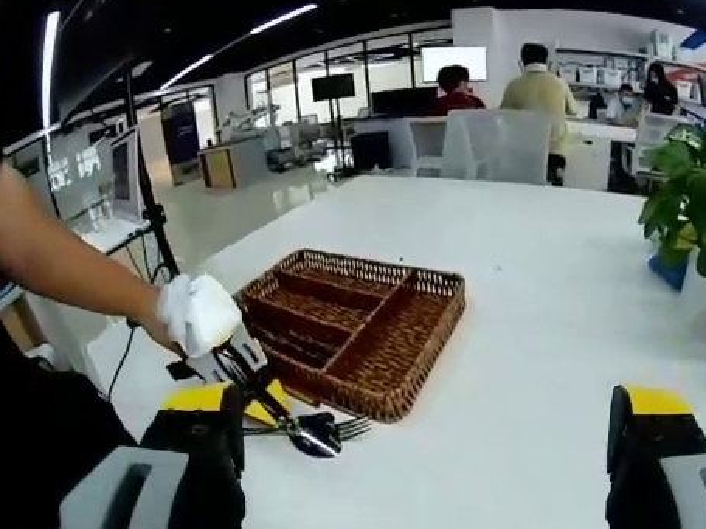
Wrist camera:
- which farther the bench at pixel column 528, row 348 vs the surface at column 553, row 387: The bench at pixel column 528, row 348
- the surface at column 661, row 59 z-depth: 221.1 cm
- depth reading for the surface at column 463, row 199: 95.2 cm
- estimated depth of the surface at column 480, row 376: 38.4 cm
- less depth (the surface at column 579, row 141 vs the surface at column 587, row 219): The surface at column 587, row 219
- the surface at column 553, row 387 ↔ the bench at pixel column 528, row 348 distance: 7.8 cm
